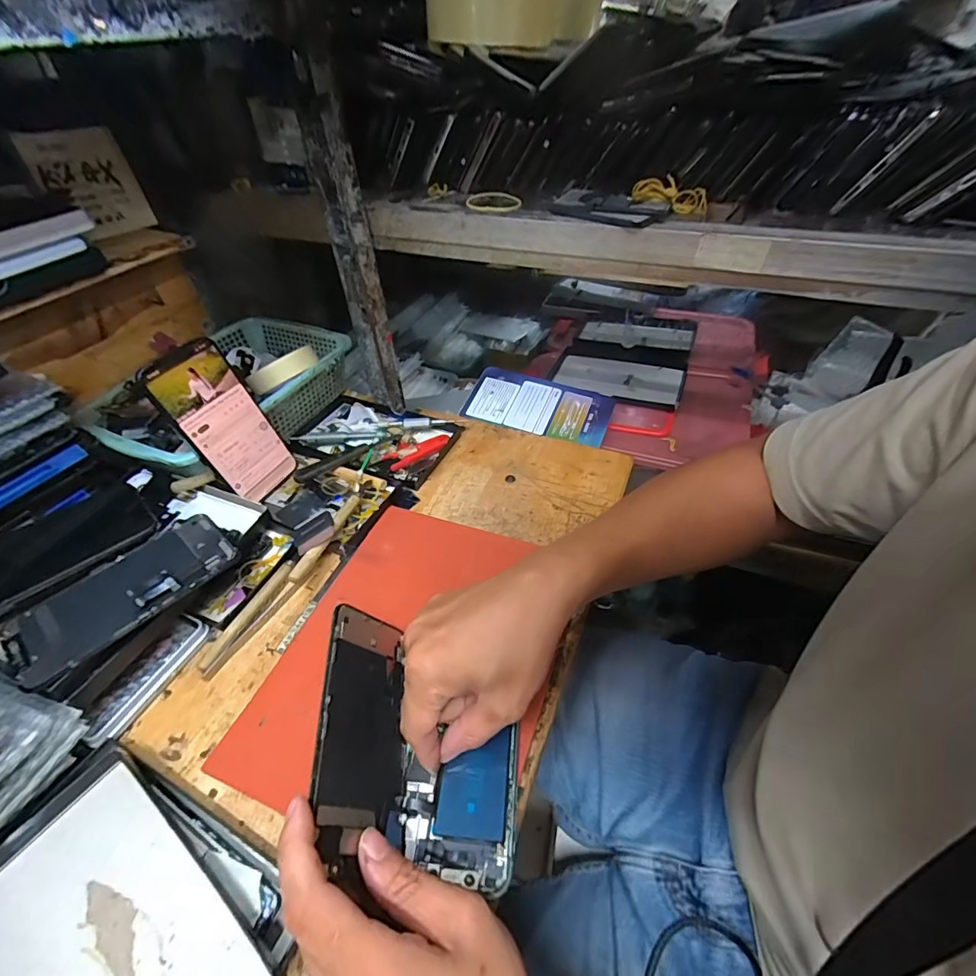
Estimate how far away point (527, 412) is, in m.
0.59
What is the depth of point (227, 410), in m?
0.45
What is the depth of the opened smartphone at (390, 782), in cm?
28.6
